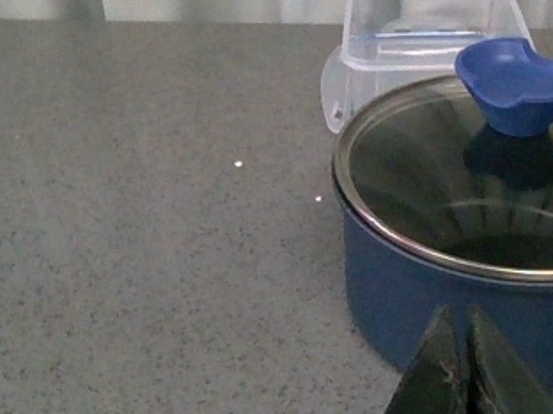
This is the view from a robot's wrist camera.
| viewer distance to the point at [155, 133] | 54 cm. |
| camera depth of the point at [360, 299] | 34 cm. |
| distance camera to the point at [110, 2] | 73 cm. |
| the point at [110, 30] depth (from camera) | 72 cm. |
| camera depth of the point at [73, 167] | 51 cm. |
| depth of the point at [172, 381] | 35 cm. |
